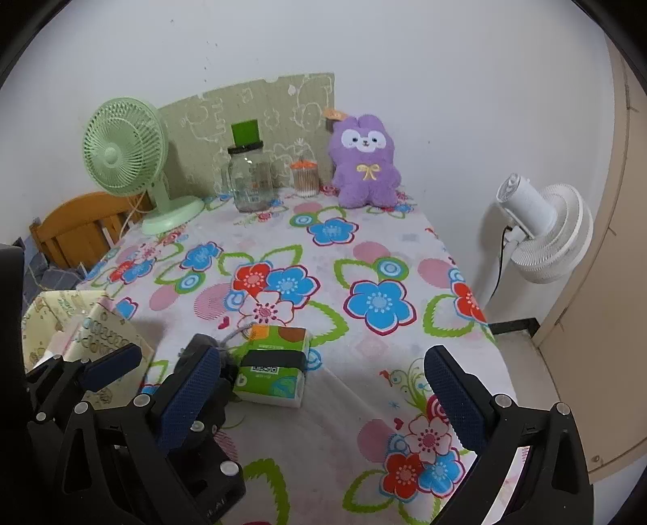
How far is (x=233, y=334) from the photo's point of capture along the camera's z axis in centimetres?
25.1

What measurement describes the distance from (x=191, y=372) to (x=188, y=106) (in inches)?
25.45

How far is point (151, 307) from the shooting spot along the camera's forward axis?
28.8cm

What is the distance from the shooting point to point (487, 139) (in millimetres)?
468

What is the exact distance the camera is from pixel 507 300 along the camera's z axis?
0.856m

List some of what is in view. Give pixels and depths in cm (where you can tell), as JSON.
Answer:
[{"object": "bunny", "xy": [364, 162], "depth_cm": 43.3}, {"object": "white fan", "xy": [546, 230]}, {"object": "tissue pack", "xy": [275, 364], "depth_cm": 19.5}, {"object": "pouch", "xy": [200, 343]}, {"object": "basket", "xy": [61, 323]}]

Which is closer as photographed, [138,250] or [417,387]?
[417,387]

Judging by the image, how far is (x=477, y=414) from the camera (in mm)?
60

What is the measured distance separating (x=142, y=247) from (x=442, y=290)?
55.0 centimetres

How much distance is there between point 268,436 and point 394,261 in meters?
0.264

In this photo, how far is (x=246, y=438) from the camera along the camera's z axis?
0.165 m

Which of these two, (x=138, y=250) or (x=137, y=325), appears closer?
(x=137, y=325)

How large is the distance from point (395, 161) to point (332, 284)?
1.351 feet

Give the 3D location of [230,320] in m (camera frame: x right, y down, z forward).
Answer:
(-0.103, 0.049, 0.267)

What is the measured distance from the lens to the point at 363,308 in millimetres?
270

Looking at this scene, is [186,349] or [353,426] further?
[186,349]

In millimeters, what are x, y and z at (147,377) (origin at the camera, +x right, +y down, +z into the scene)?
(-187, 109, 204)

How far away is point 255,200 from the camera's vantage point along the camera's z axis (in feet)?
1.533
